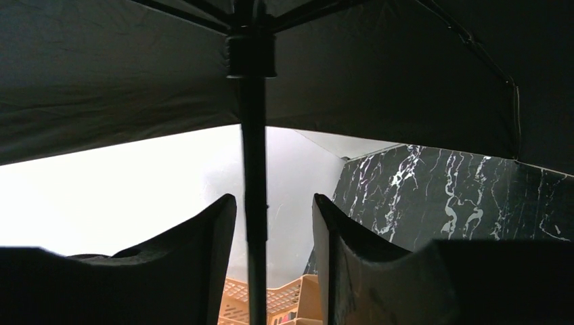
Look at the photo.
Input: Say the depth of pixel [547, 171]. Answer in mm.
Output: Around 372 millimeters.
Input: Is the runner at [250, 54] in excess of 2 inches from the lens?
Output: yes
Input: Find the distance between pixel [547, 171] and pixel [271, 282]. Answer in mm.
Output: About 627 millimeters, straight-line.
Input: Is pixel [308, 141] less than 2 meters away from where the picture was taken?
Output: yes
